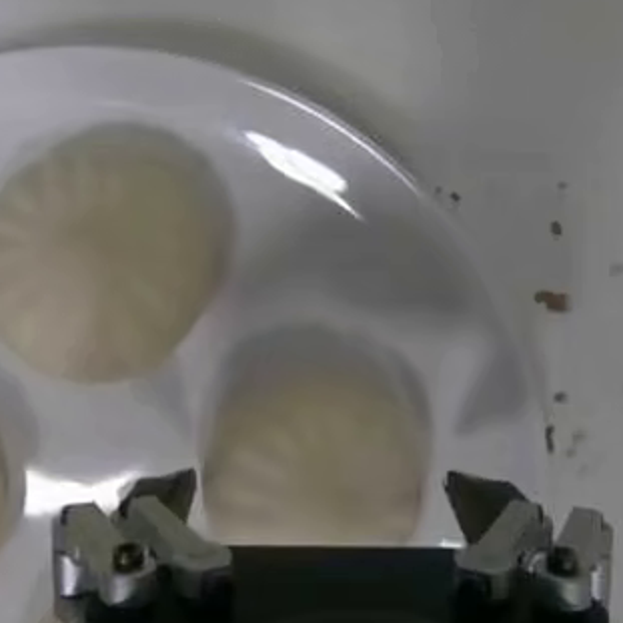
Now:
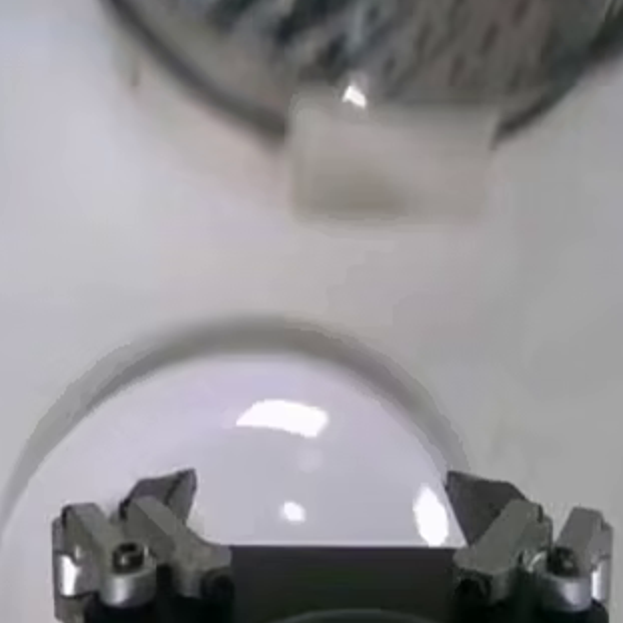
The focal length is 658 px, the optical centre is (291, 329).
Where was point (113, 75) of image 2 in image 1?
out of view
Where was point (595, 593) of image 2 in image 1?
on the gripper
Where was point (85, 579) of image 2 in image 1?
on the gripper
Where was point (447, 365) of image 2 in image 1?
[449, 76]
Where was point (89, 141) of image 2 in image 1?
out of view
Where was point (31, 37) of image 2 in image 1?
out of view
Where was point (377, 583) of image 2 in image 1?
on the gripper
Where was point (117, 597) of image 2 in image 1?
on the gripper
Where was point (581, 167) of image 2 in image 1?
out of view
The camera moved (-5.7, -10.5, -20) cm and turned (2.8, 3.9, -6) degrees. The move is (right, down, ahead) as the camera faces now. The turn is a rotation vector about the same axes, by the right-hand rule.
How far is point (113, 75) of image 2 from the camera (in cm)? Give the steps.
Same point in image 1: out of view, so can't triangulate
Depth ≈ 43.3 cm
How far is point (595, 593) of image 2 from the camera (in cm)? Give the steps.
Same point in image 1: it moves with the camera, so can't triangulate
Depth ≈ 15.2 cm
